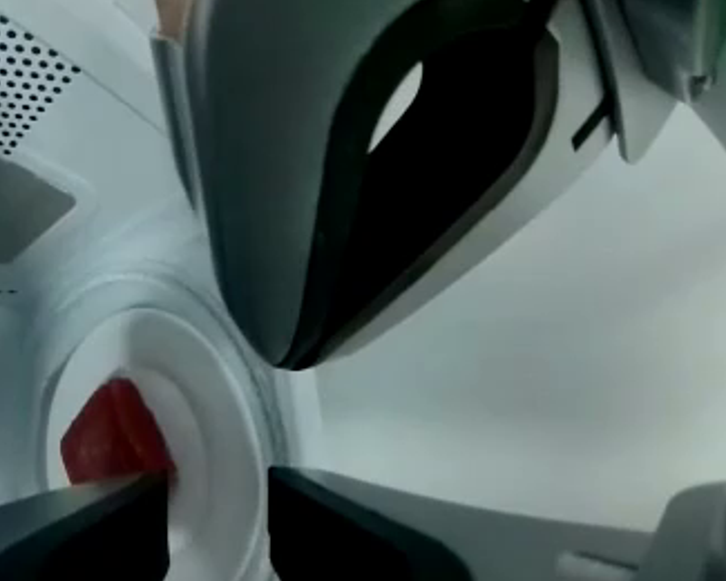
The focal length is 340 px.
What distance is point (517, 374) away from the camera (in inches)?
5.68

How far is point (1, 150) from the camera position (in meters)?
0.08

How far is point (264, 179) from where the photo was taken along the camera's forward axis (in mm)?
49

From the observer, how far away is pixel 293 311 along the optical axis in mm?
74

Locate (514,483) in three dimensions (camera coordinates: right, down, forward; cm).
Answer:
(6.5, 7.4, 12.9)

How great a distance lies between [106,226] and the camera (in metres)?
0.15

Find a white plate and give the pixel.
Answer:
(222,416)

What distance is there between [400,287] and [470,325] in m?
0.07

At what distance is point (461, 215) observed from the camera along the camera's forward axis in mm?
93

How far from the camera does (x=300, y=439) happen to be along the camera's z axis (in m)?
0.13

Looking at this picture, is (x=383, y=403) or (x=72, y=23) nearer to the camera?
(x=72, y=23)

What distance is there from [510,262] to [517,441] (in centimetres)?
7.4

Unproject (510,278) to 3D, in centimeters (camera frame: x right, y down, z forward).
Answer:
(6.5, -0.6, 15.6)

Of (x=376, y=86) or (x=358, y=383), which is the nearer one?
(x=376, y=86)

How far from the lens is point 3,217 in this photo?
0.11 metres

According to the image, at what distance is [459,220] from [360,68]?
54 millimetres

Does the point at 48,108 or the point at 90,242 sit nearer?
the point at 48,108

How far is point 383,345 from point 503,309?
0.05 m
